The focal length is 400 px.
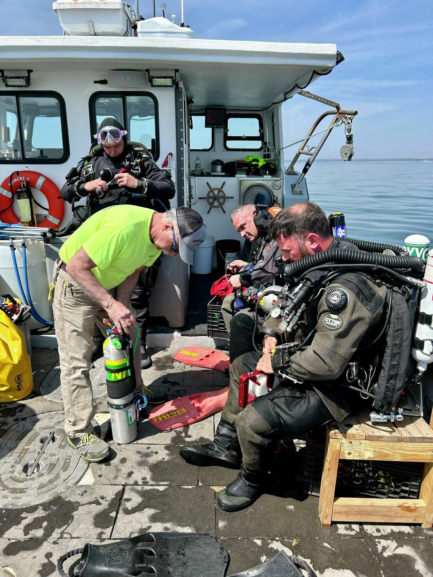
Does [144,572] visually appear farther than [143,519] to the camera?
No

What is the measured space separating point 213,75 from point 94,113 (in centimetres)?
153

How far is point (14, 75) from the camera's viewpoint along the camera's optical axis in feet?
14.9

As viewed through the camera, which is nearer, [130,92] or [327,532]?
[327,532]

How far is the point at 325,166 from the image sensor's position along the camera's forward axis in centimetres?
5709

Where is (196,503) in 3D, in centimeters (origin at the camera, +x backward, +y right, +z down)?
(-252, -12, 135)

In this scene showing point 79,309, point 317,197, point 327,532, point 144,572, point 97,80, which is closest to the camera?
point 144,572

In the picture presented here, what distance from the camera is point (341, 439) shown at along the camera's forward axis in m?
2.23

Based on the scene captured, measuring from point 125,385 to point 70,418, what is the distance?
0.47 m

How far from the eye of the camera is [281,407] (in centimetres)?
231

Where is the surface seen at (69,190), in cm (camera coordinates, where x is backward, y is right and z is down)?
(-411, -151, -100)

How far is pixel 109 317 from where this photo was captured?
2.93 metres

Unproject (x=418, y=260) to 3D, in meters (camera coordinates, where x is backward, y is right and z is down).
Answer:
(-2.30, 1.16, -0.16)

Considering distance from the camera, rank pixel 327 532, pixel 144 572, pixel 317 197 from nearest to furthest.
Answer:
1. pixel 144 572
2. pixel 327 532
3. pixel 317 197

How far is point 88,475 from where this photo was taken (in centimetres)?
275

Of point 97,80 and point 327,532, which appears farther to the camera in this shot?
point 97,80

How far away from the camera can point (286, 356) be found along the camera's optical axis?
7.55 feet

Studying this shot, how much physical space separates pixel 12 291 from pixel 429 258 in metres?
4.04

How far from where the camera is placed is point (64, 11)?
15.1ft

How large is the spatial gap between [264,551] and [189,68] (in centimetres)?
468

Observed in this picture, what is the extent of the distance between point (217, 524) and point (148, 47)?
14.1 feet

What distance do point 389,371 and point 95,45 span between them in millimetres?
4106

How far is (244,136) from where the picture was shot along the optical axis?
761 cm
